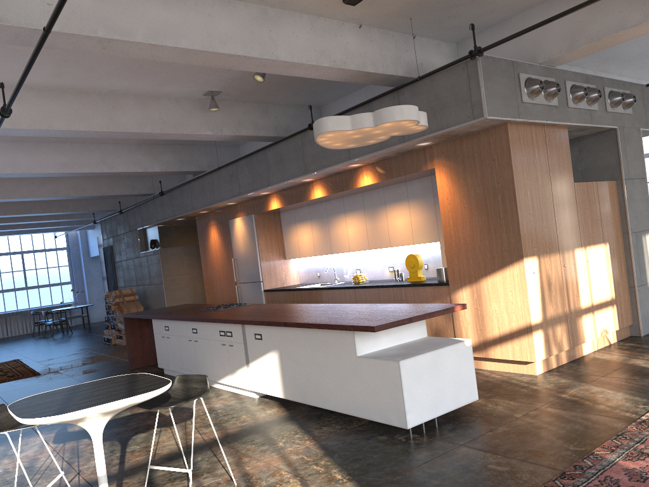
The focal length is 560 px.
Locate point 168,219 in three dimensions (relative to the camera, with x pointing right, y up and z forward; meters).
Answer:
(-3.89, 0.78, 12.16)

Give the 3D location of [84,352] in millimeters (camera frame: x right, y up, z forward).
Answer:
(-5990, -2205, 12749)

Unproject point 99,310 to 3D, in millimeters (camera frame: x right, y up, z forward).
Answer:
(-9572, -2103, 21616)

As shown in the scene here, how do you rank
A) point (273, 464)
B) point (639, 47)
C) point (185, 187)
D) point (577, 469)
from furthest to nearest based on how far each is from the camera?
1. point (185, 187)
2. point (639, 47)
3. point (273, 464)
4. point (577, 469)

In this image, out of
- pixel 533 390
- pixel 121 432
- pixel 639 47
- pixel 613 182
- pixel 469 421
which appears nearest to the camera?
pixel 469 421

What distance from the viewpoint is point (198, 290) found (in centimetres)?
1333

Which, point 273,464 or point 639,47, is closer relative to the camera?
point 273,464

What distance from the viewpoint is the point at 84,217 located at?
16668mm

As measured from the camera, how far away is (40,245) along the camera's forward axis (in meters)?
21.0

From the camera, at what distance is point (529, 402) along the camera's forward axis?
16.8ft

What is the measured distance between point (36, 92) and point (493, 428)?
628 cm

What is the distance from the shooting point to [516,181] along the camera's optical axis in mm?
5942

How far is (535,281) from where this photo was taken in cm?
603

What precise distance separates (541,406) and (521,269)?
154cm

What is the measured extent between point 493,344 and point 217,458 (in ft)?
10.7

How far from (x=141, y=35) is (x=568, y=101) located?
4636 mm

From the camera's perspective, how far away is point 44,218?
16009 millimetres

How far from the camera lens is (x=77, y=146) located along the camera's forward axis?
9609 millimetres

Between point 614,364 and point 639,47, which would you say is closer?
point 614,364

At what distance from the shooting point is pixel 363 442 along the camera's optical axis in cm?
464

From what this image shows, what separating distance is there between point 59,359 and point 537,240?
10519 millimetres

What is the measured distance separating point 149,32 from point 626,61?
7450 millimetres
